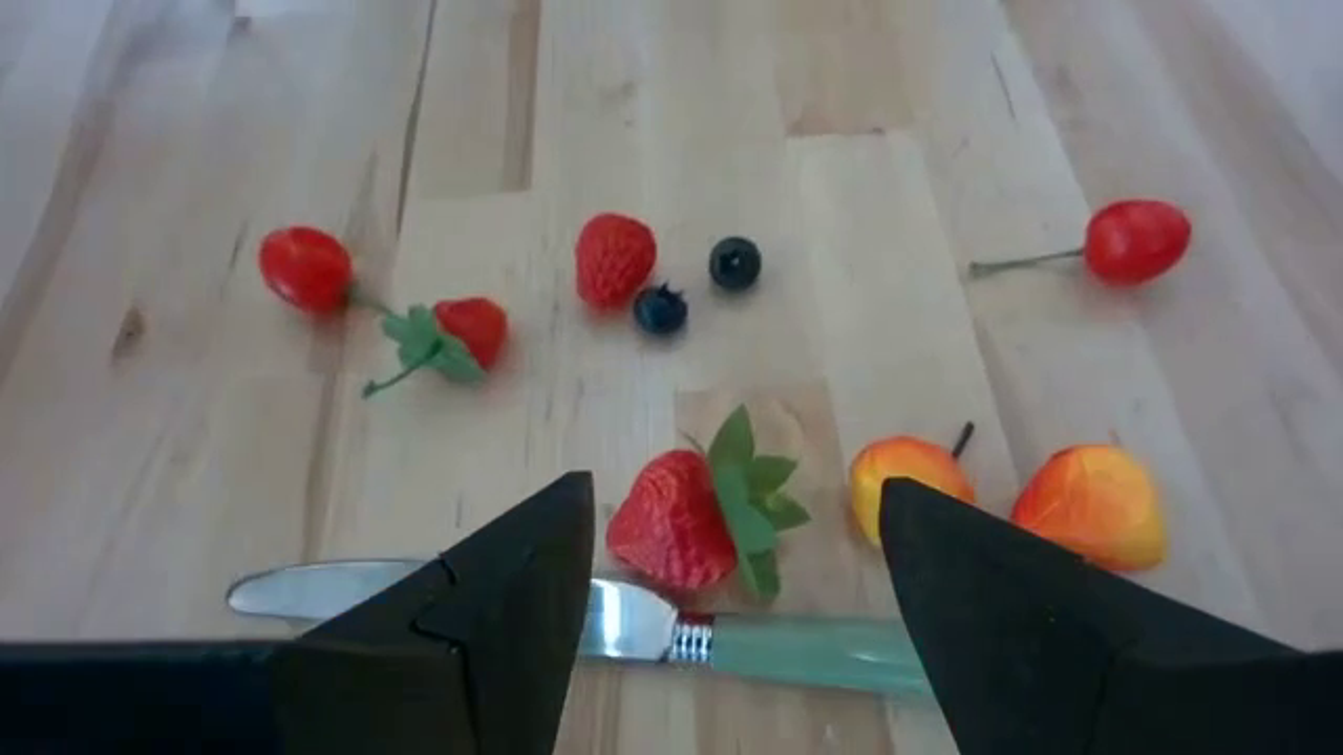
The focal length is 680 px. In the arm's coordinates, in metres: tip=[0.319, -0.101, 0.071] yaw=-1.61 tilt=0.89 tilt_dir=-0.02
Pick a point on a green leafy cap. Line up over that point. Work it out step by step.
Green leafy cap: at (739, 500)
Where the gripper would land: (728, 590)
Offset right in the picture ≈ 0.002 m
Offset up in the picture ≈ 0.015 m
Picture right, in the arm's axes = (cos(yaw), sin(yaw)) = (cos(-1.61), sin(-1.61)) = (-0.039, -0.999)
Picture up, in the arm's axes = (-sin(yaw), cos(yaw)) = (0.999, -0.039)
Move = offset right × picture right + offset up × picture up = 0.002 × (-0.039, -0.999) + 0.015 × (0.999, -0.039) = (0.015, -0.003) m
New position = tip + move = (0.319, -0.101) + (0.015, -0.003) = (0.334, -0.104) m
Distance to move = √(0.015² + (-0.003)²) = 0.015 m
Lined up before the move (within 0.02 m)? 0.015 < 0.02, so yes
